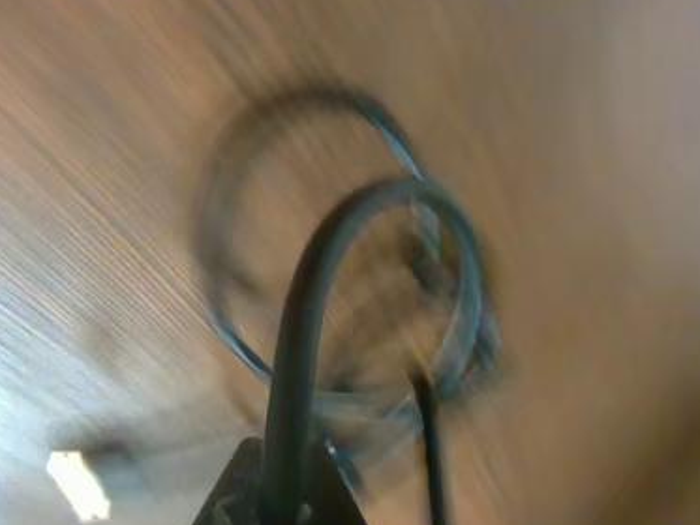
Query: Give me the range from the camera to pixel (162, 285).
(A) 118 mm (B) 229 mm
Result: B
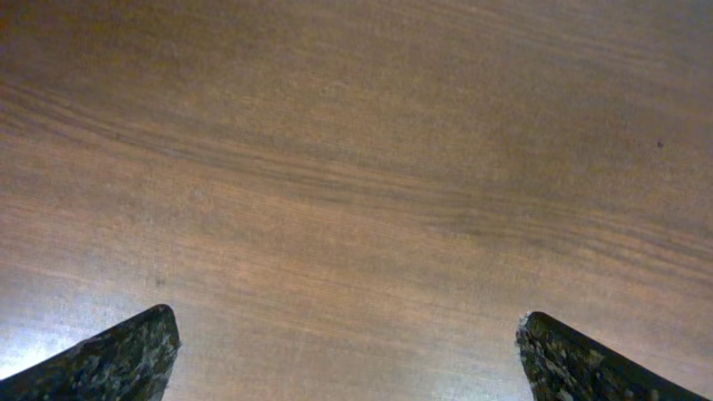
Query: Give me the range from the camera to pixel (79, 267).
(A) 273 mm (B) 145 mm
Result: A
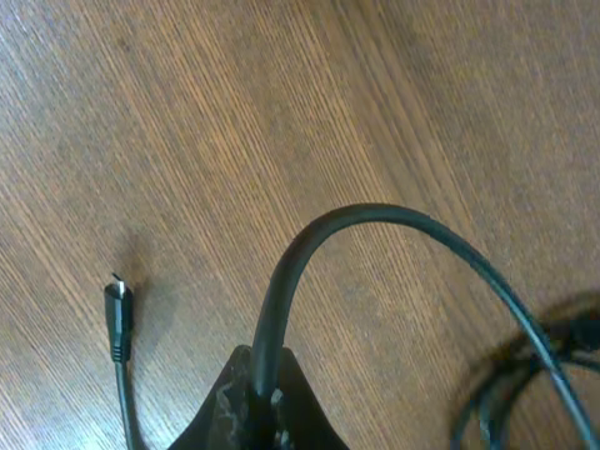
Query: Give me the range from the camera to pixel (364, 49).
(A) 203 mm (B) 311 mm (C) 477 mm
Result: A
